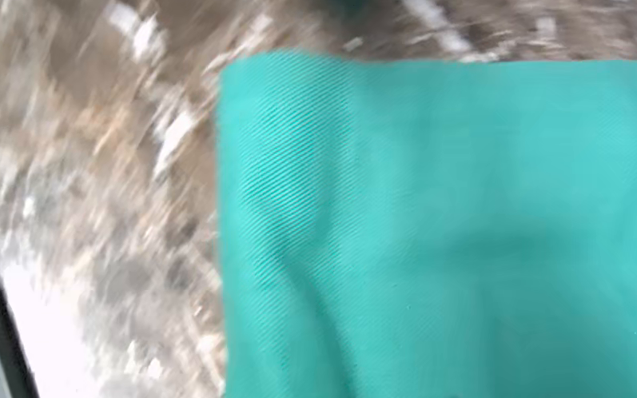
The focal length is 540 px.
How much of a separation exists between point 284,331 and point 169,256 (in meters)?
0.055

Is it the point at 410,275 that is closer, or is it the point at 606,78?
the point at 410,275

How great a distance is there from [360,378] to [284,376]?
0.029 meters

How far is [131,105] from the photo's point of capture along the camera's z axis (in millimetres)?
223

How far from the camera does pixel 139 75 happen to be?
22.8 cm

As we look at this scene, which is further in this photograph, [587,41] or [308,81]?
[587,41]

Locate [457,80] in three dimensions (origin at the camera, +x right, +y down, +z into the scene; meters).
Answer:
(0.056, -0.043, 0.226)

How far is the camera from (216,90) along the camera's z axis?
0.231 metres

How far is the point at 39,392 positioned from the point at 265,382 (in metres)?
0.082

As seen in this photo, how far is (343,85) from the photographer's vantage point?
0.696 ft

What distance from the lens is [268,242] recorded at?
19.3 centimetres

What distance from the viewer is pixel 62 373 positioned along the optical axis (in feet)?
0.608

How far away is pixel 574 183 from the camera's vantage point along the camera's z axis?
216 millimetres

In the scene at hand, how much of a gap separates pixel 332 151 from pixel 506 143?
0.235 feet

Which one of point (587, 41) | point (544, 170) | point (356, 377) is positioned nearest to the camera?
point (356, 377)

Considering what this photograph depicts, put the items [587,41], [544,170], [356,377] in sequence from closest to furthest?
[356,377] < [544,170] < [587,41]

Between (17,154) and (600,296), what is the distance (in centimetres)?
22.9

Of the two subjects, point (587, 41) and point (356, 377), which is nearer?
point (356, 377)

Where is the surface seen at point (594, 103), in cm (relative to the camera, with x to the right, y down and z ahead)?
(11.1, -3.4, 22.6)

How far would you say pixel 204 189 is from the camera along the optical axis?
0.217m

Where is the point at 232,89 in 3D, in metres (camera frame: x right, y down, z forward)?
(-0.032, -0.037, 0.207)

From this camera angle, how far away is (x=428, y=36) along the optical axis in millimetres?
252

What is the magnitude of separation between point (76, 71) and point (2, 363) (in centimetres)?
11.0
